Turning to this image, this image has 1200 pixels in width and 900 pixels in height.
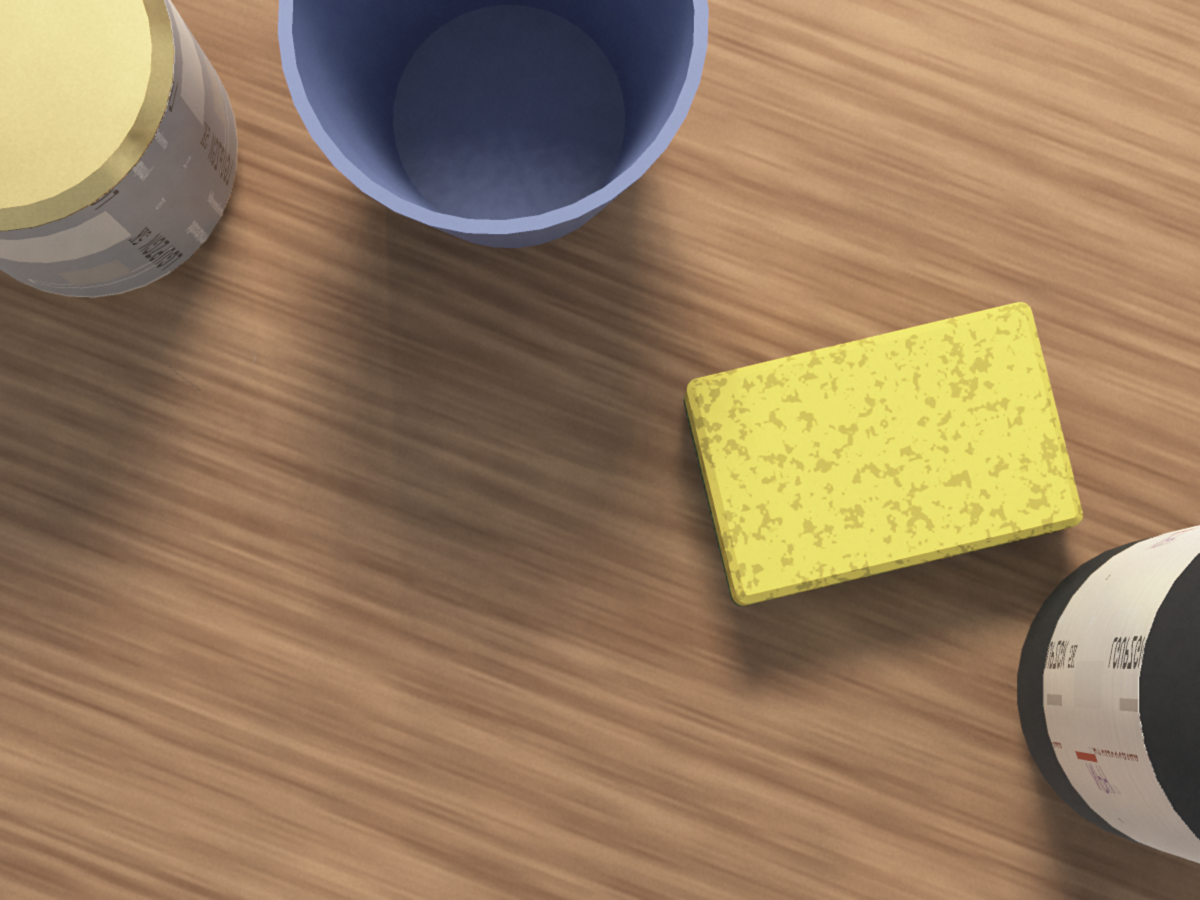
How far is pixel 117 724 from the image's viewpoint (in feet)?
2.17

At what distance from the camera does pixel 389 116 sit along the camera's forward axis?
66.5 centimetres

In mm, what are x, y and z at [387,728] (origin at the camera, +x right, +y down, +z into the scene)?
(-52, 69, 661)

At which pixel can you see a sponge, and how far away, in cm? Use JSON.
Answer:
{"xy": [881, 454], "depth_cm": 63.8}

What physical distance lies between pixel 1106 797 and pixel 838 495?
0.328ft

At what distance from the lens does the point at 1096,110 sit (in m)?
0.67

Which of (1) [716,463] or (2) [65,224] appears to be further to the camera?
(1) [716,463]

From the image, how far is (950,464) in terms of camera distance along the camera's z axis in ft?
2.09

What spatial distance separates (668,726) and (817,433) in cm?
8.3

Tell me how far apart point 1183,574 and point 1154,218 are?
183 mm

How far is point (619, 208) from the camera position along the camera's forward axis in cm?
67.2

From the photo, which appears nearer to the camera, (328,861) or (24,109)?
(24,109)

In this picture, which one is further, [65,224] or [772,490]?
[772,490]

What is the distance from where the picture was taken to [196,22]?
67.6cm

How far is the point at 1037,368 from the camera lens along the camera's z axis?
2.099 ft

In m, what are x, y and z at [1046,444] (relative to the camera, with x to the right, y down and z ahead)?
(0.106, -0.001, 0.638)

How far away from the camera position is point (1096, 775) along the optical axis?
57.8 cm

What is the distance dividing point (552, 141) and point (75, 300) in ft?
0.41
